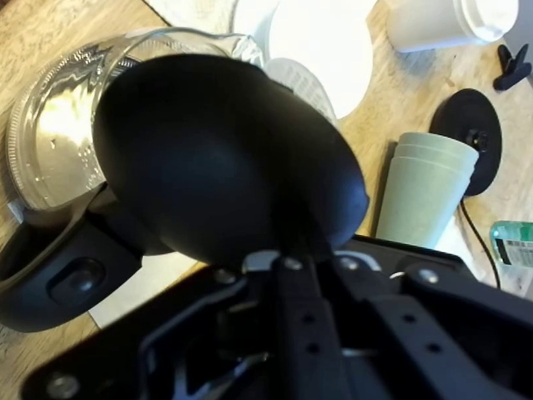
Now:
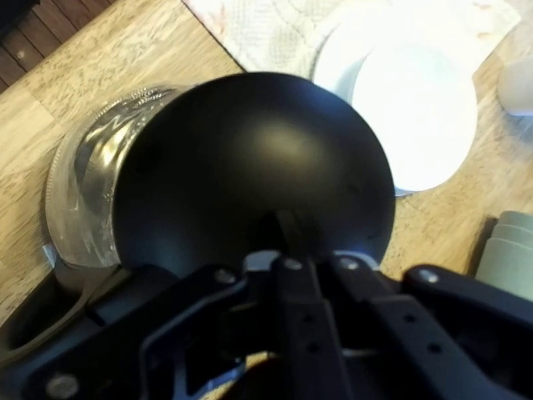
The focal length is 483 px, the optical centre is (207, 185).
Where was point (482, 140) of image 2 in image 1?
[379, 76]
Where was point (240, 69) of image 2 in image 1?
[167, 25]
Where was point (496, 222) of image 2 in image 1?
[396, 144]
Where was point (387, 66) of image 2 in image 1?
[295, 13]
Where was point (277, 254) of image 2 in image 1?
on the gripper
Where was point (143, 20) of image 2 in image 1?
out of view
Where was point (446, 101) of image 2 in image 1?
[346, 42]
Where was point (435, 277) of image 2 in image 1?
on the gripper
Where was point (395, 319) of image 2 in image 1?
on the gripper
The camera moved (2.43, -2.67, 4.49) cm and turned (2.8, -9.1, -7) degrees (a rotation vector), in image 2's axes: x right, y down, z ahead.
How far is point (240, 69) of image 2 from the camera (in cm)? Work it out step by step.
Match in image 1: (167, 25)
Lens distortion: small
With the camera's turn undone = (167, 25) rotated by (-2.8, 9.1, 7) degrees = (262, 51)
Disparity in x = 262 - 240 = 22 px
Pixels from centre = 262 - 207 = 55 px
Depth = (focal length · move right - pixels from centre · move ahead) / disparity = (483 · 2.43 - 55 · 4.49) / 22 = (1173.69 - 246.95) / 22 = 926.74 / 22 = 42.1 cm
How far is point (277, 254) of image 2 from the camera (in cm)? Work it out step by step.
Match in image 1: it moves with the camera, so can't triangulate
Depth by eye ≈ 14.1 cm
